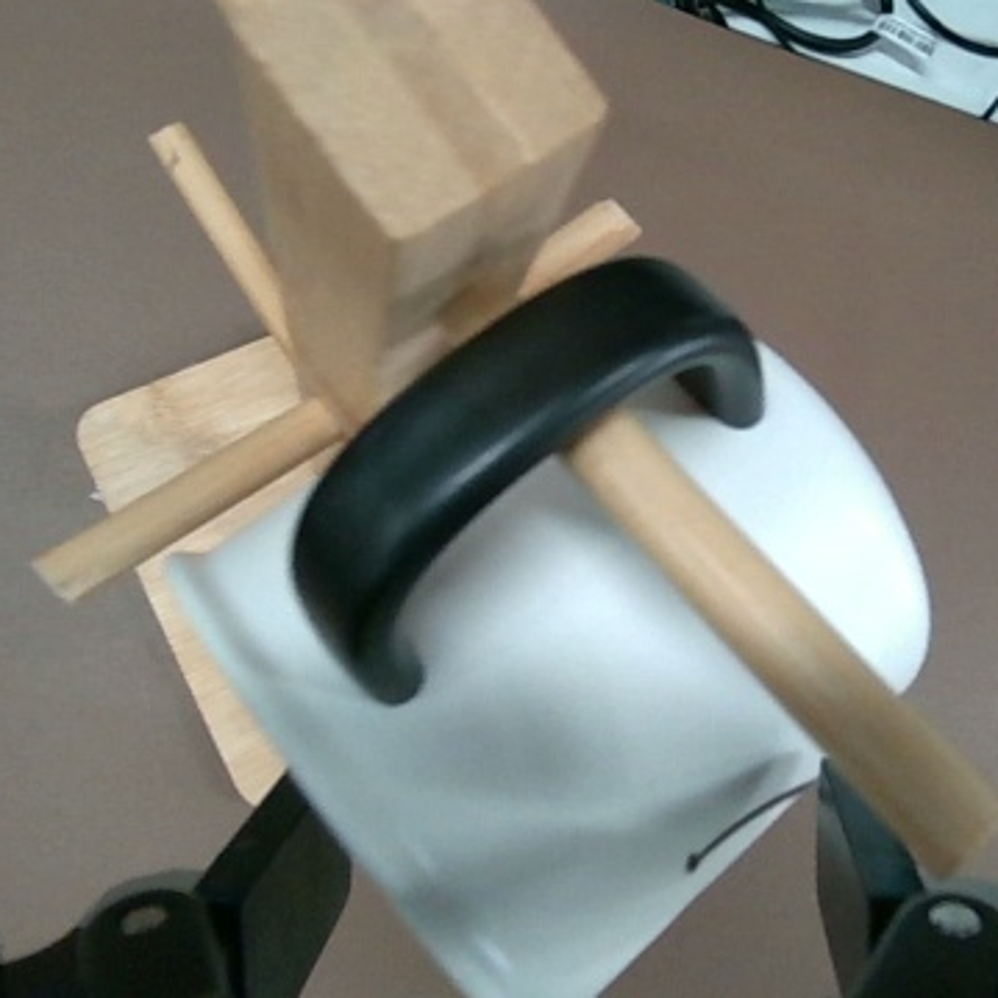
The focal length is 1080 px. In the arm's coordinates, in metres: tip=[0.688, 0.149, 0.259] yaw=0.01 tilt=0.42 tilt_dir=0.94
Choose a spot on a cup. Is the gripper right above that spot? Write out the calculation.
Cup: at (582, 726)
Spot straight below the gripper: (580, 838)
Offset right in the image ≈ -0.006 m
Offset up in the image ≈ 0.018 m
Image right, in the arm's axes = (cos(yaw), sin(yaw)) = (cos(0.01), sin(0.01)) = (1.000, 0.010)
Image up, in the arm's axes = (-sin(yaw), cos(yaw)) = (-0.010, 1.000)
Move = offset right * image right + offset up * image up = -0.006 * (1.000, 0.010) + 0.018 * (-0.010, 1.000) = (-0.006, 0.018) m
Goal = tip + move = (0.688, 0.149) + (-0.006, 0.018) = (0.682, 0.167) m
Length of the move = sqrt((-0.006)^2 + 0.018^2) = 0.019 m
Lined up (within 0.02 m)? 0.019 < 0.02, so yes
